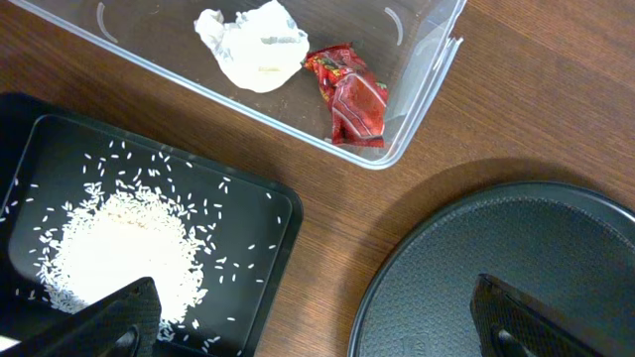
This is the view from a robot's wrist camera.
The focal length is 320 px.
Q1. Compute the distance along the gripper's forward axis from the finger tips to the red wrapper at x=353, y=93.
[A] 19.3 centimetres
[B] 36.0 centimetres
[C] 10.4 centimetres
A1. [A]

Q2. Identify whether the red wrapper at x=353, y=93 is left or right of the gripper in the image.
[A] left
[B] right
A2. [B]

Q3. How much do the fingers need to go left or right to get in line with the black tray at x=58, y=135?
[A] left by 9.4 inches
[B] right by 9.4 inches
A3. [A]

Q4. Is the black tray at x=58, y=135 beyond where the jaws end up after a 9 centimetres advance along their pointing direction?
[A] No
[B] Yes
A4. [B]

